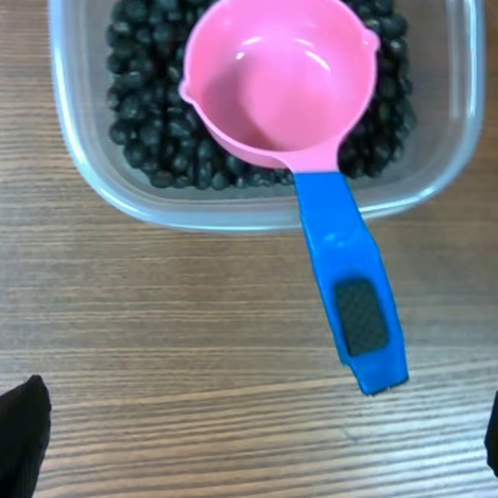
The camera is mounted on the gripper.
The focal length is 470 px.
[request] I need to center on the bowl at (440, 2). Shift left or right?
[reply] Right, judging by the image.
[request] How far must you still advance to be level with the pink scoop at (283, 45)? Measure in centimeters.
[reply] Something like 14.3 cm.
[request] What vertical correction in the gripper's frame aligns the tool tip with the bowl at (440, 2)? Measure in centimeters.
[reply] Move the gripper 8.0 cm up.
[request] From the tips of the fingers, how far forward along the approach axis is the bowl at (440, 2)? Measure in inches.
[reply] Around 5.5 in to go.
